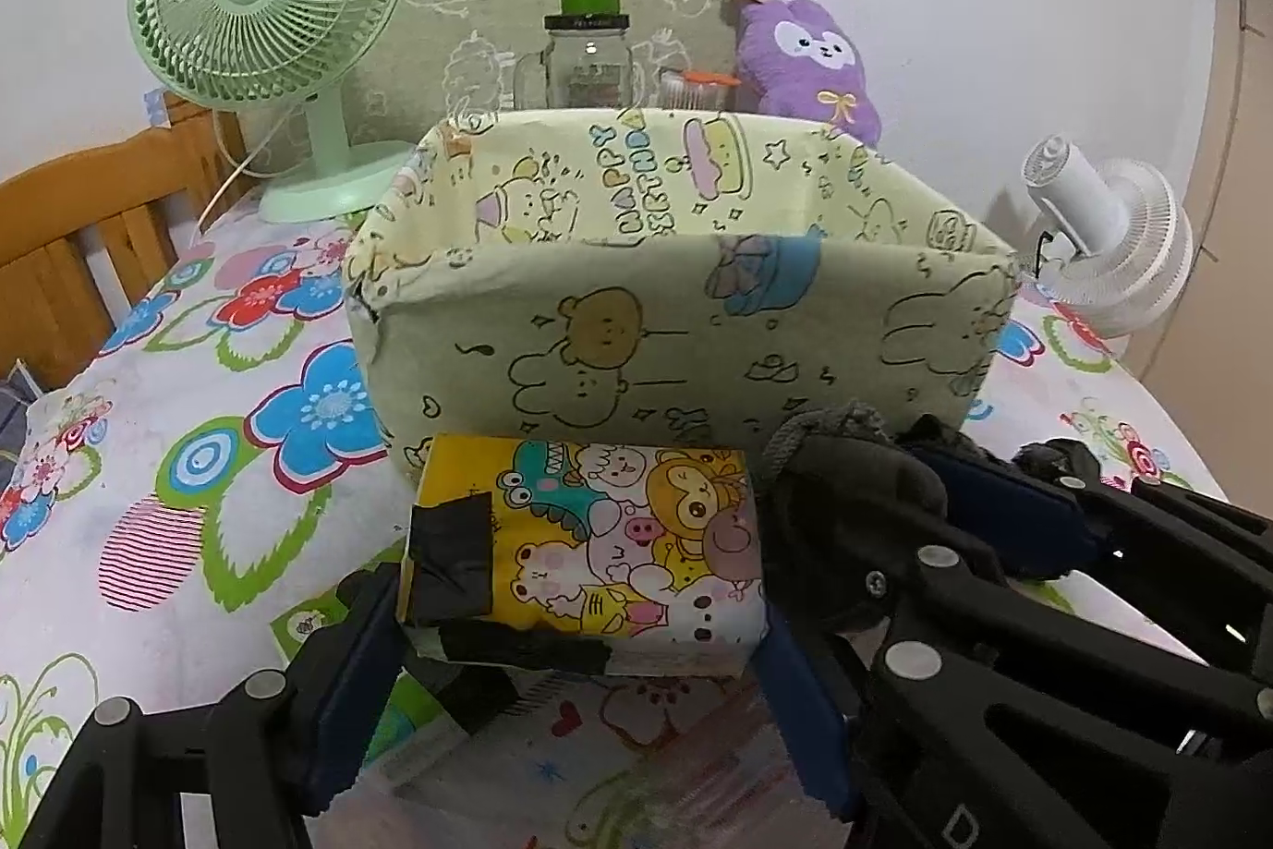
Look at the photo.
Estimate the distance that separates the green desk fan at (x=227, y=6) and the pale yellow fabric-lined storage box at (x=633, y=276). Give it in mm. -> roughly 373 millimetres
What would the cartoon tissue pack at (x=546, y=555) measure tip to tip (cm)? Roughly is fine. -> around 7 centimetres
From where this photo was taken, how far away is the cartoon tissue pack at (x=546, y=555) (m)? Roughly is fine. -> It's about 0.11 metres away.
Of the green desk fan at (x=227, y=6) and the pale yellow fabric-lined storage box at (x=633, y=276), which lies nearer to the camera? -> the pale yellow fabric-lined storage box
